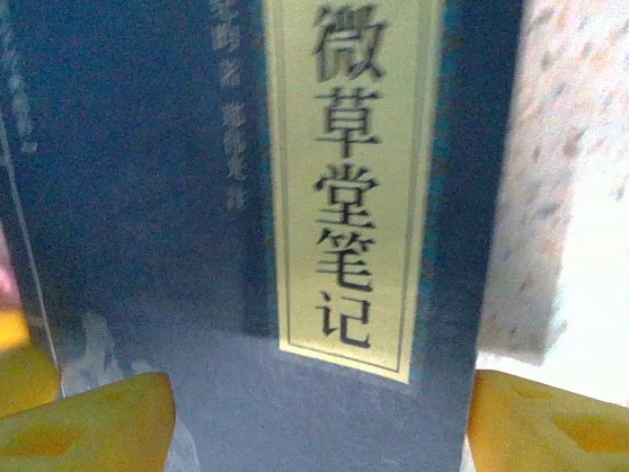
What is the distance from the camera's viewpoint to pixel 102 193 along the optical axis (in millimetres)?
107

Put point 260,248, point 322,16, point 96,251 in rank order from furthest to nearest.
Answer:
point 96,251
point 260,248
point 322,16

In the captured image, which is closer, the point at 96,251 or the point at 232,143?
the point at 232,143

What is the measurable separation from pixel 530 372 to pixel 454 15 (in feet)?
0.264

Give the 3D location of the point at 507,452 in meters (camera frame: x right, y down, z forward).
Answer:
(0.032, 0.036, 0.074)

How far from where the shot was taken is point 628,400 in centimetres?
9.9

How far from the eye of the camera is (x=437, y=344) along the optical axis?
0.282 ft

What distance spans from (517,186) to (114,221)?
0.305ft

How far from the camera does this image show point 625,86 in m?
0.079

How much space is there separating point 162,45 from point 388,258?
0.202ft

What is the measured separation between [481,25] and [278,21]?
1.32 inches

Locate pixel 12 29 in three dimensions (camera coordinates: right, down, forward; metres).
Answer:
(-0.070, -0.048, 0.100)

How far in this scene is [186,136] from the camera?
0.303 feet

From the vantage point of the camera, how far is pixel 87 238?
113mm

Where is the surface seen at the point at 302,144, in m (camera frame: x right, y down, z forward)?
(-0.002, -0.017, 0.082)

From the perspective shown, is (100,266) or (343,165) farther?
(100,266)

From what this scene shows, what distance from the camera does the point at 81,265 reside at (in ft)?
0.386

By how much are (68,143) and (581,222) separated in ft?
0.382

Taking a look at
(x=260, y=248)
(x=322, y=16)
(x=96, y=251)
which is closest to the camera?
(x=322, y=16)

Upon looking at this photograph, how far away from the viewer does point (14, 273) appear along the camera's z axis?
136 millimetres

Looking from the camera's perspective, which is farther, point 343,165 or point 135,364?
point 135,364

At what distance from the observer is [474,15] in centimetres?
6.5

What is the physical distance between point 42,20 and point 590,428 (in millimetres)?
134
